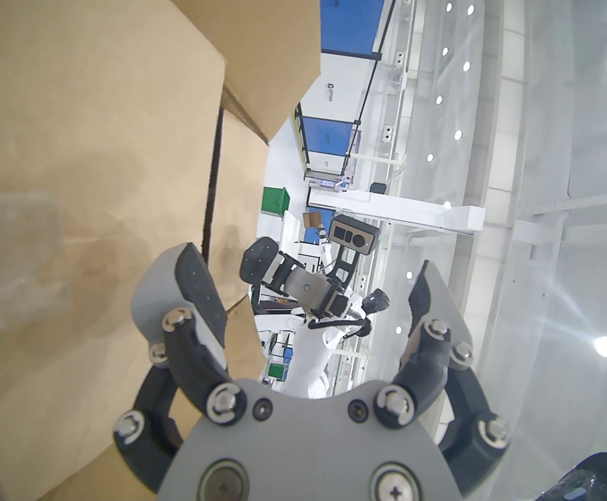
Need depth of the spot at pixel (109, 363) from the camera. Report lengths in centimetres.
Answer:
Approx. 11.9 cm.
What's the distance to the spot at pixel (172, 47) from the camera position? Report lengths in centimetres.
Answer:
Approx. 11.6 cm.
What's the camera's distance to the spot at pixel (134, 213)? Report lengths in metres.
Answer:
Approx. 0.119 m.
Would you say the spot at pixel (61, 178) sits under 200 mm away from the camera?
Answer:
Yes.
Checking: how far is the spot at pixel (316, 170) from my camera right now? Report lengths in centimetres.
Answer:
Approx. 574.6 cm.
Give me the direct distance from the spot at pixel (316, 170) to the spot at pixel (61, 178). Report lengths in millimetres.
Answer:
Approx. 6013 mm.
